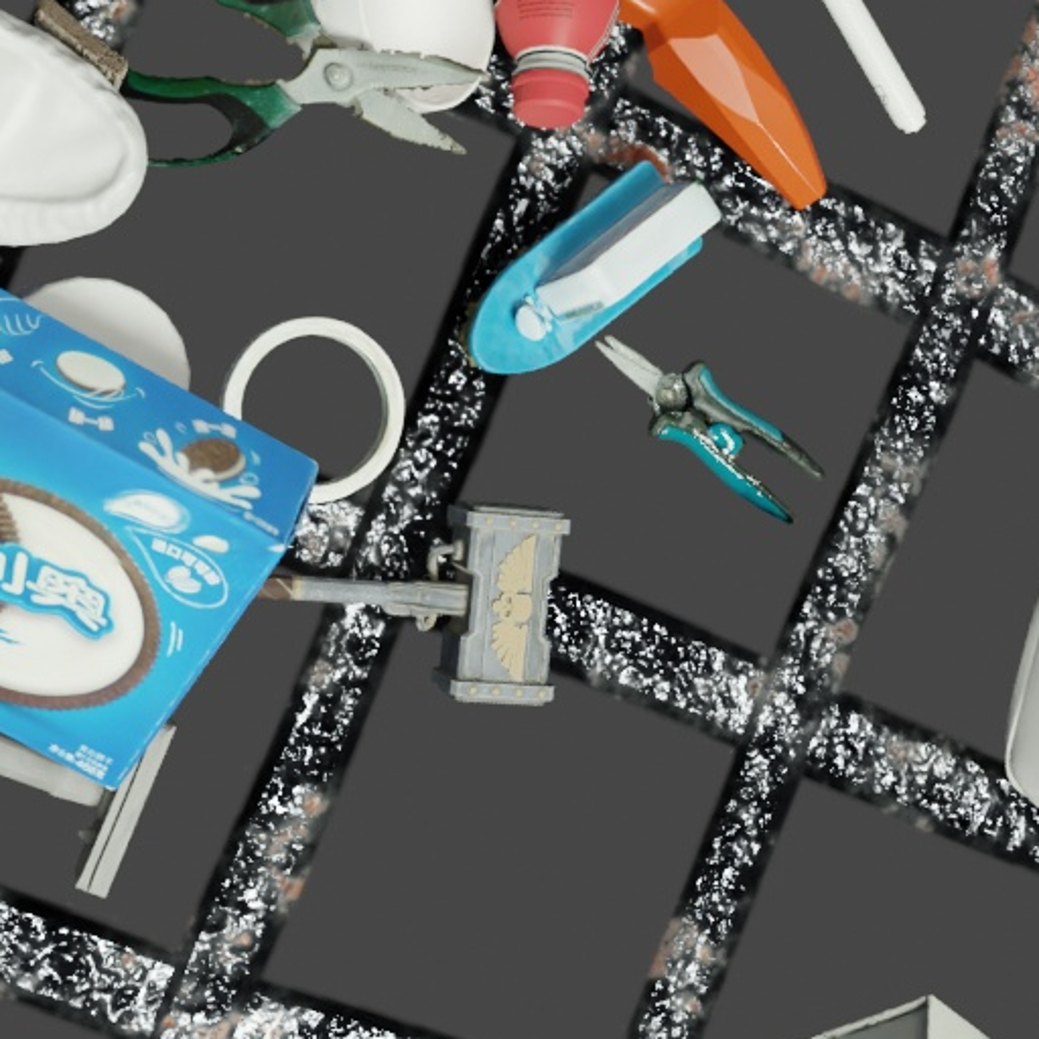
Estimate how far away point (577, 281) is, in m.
0.91
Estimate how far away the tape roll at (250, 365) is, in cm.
93.3
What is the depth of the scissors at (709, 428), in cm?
98.7
